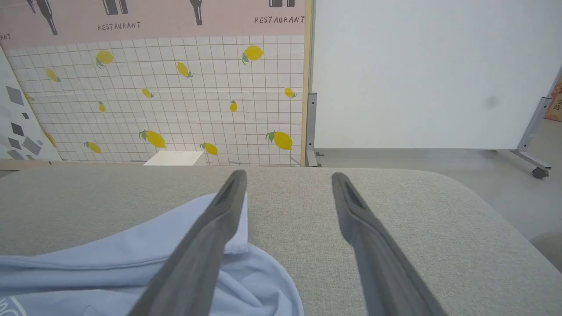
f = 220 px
farther target (pixel (324, 25), pixel (299, 267))	pixel (324, 25)
camera range to pixel (404, 148) (inches)	45.9
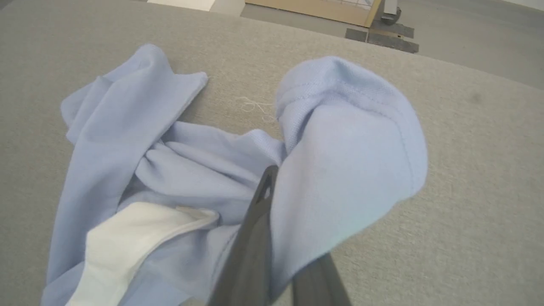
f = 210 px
farther target (pixel (463, 95), pixel (111, 125))	pixel (463, 95)
camera range to pixel (485, 286) (inches)	7.4
